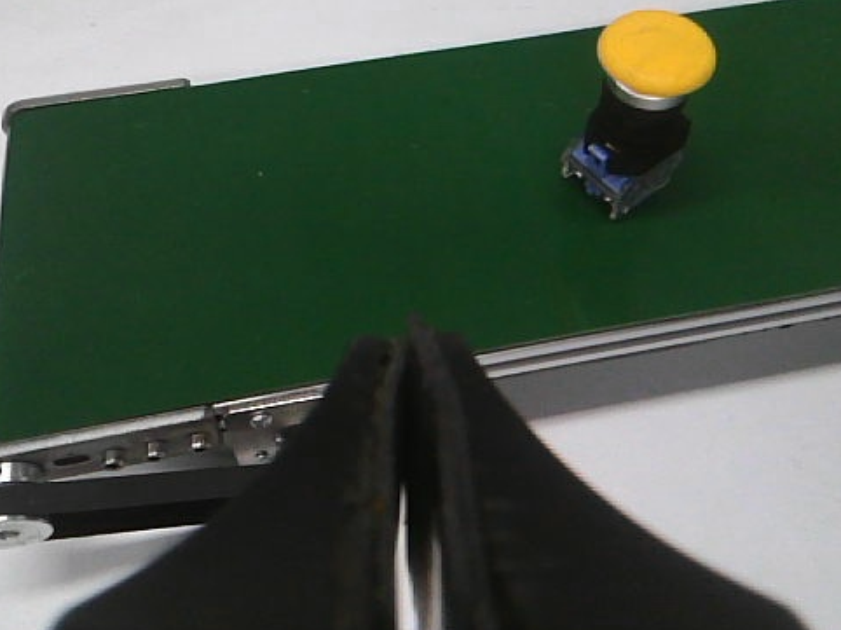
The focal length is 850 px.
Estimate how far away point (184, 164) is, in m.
0.350
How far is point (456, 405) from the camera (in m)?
0.096
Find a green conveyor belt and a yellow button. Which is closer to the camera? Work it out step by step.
Green conveyor belt: at (203, 238), depth ≈ 32.9 cm
Yellow button: at (653, 51), depth ≈ 27.6 cm
Comparison: 27.6 < 32.9
Answer: yellow button
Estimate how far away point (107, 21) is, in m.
0.496
